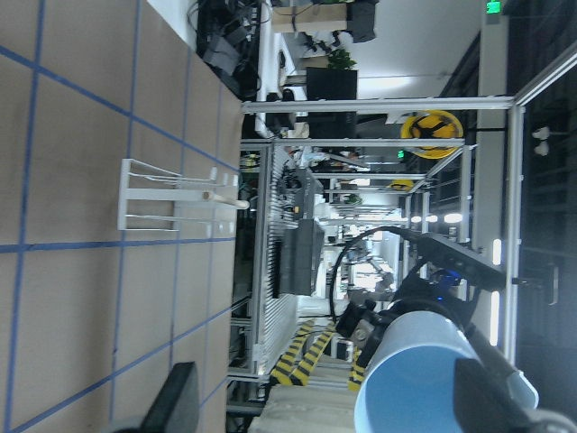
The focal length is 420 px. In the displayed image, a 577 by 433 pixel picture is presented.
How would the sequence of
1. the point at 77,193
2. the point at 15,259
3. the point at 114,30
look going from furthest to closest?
the point at 114,30 → the point at 77,193 → the point at 15,259

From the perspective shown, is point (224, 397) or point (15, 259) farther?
point (224, 397)

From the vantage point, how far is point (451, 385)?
0.894ft

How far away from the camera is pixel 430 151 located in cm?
213.8

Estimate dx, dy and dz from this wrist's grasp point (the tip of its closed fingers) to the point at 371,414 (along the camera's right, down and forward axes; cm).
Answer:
(3.9, 6.8, 10.7)

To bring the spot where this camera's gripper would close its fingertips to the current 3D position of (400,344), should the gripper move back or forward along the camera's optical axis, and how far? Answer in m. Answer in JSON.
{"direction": "forward", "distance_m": 0.116}

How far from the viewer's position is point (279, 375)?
212.0 cm

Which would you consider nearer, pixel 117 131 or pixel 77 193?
pixel 77 193

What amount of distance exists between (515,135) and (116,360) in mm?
1289

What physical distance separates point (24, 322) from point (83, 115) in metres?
0.32

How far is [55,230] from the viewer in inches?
23.85

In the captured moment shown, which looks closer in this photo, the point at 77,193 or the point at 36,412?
the point at 36,412

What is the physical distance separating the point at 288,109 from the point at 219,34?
345 millimetres

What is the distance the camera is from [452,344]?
0.896ft

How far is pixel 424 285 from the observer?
428 millimetres

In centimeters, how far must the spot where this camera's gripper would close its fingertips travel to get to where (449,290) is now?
27.1

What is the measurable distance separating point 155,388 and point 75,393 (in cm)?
29.4

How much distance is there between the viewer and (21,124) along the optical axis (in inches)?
21.13

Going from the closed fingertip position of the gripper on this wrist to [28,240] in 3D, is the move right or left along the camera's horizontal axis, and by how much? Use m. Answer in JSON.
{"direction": "left", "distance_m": 0.363}

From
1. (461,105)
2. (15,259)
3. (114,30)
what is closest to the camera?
(15,259)

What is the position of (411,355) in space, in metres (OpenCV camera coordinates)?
(0.080, 0.091, 0.277)

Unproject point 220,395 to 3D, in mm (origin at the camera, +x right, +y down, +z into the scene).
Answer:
(-235, 590, 1390)

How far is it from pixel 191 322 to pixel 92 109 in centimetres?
64.5

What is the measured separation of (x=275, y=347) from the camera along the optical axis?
2.35m

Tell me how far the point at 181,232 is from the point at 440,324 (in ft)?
2.68

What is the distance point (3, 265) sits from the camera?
1.695 ft

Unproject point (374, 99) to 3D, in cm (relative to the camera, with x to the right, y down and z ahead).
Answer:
(28.9, -41.0, 144.7)
